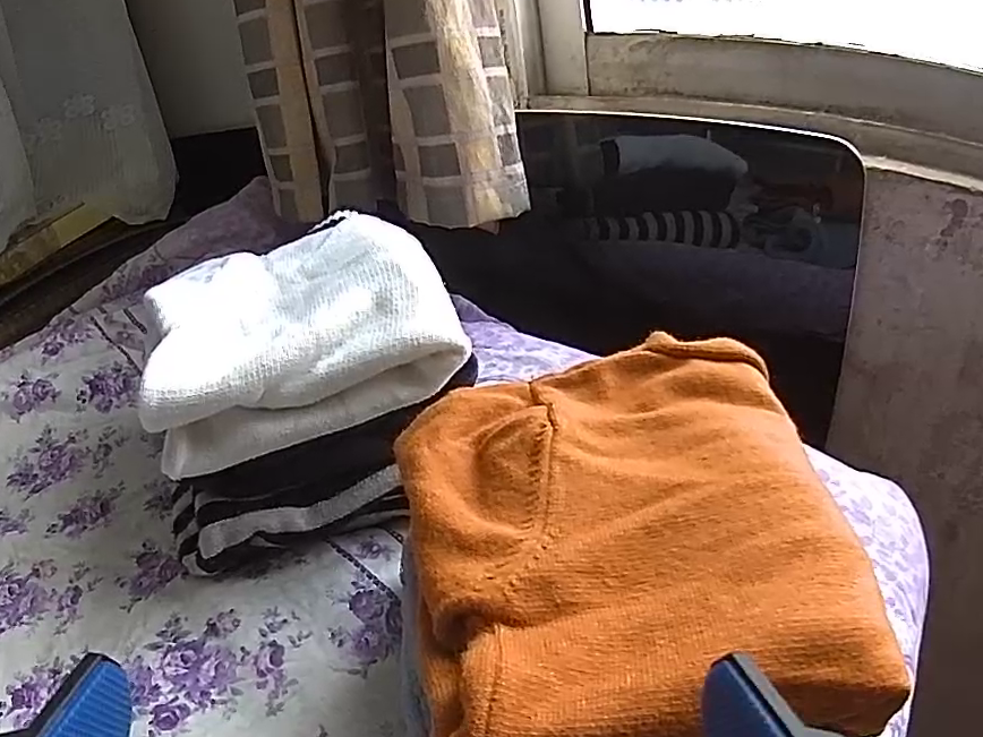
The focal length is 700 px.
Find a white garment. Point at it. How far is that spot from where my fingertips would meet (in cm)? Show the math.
Where the fingertips would meet: pixel (413, 649), depth ≈ 13.1 cm
White garment: pixel (319, 335), depth ≈ 34.1 cm
Forward = object depth − fingertip depth = 34.1 − 13.1 = 21.0 cm
Right of the fingertips ≈ -4.7 cm
Down from the fingertips ≈ -10.1 cm
Total distance = √(forward² + right² + down²) = √(21.0² + (-4.7)² + (-10.1)²) = 23.8 cm
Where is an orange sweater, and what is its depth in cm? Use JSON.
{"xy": [627, 519], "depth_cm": 23.2}
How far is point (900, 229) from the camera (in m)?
0.46
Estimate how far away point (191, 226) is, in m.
0.72
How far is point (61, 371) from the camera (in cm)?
57.5
